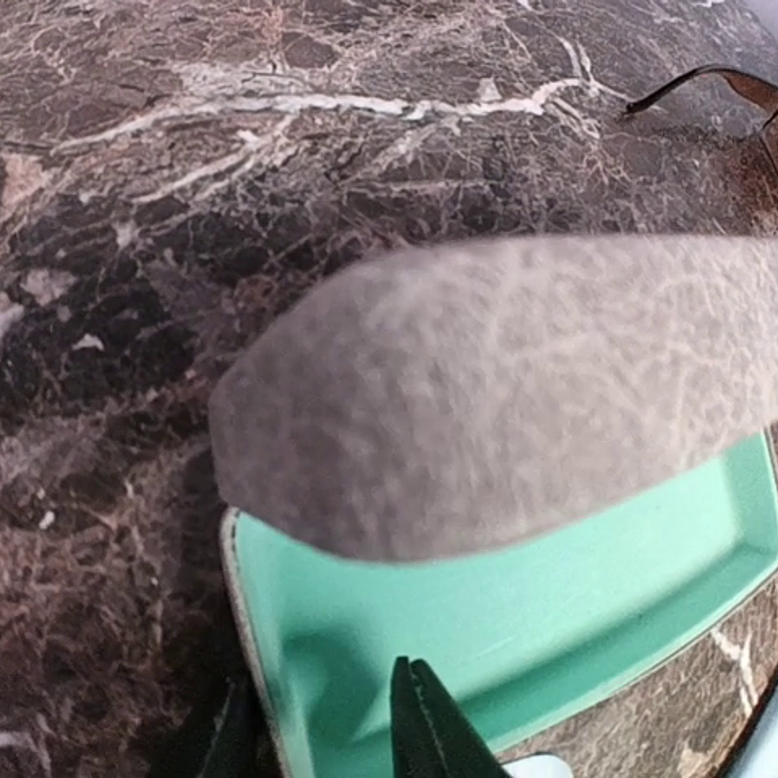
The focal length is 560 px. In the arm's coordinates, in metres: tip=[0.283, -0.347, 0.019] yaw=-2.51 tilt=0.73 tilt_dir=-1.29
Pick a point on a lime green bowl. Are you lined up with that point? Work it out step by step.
Lime green bowl: pixel (543, 624)
Spot straight below the gripper: (314, 677)
Offset right in the image ≈ 0.056 m
Offset up in the image ≈ 0.005 m
Image right, in the arm's axes = (cos(yaw), sin(yaw)) = (cos(-2.51), sin(-2.51)) = (-0.807, -0.590)
Image up, in the arm's axes = (-sin(yaw), cos(yaw)) = (0.590, -0.807)
Move = offset right * image right + offset up * image up = 0.056 * (-0.807, -0.590) + 0.005 * (0.590, -0.807) = (-0.042, -0.037) m
New position = tip + move = (0.283, -0.347) + (-0.042, -0.037) = (0.241, -0.384) m
Distance to move = sqrt((-0.042)^2 + (-0.037)^2) = 0.056 m
Lined up (within 0.02 m)? 0.056 >= 0.02, so no
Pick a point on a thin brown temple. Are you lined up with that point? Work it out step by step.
Thin brown temple: pixel (756, 89)
Spot straight below the gripper: (314, 677)
Offset right in the image ≈ 0.213 m
Offset up in the image ≈ 0.210 m
Image right, in the arm's axes = (cos(yaw), sin(yaw)) = (cos(-2.51), sin(-2.51)) = (-0.807, -0.590)
Image up, in the arm's axes = (-sin(yaw), cos(yaw)) = (0.590, -0.807)
Move = offset right * image right + offset up * image up = 0.213 * (-0.807, -0.590) + 0.210 * (0.590, -0.807) = (-0.048, -0.295) m
New position = tip + move = (0.283, -0.347) + (-0.048, -0.295) = (0.235, -0.642) m
Distance to move = sqrt((-0.048)^2 + (-0.295)^2) = 0.299 m
Lined up (within 0.02 m)? 0.299 >= 0.02, so no
